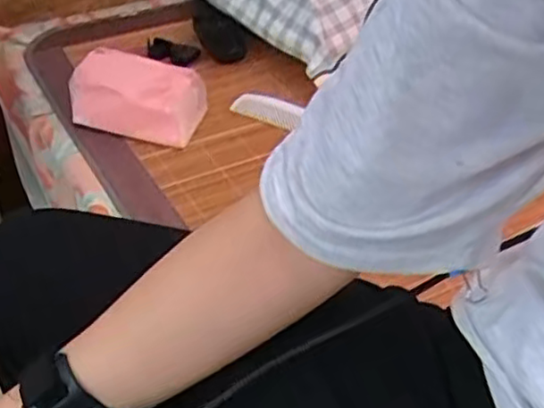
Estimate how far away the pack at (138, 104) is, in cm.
78.1
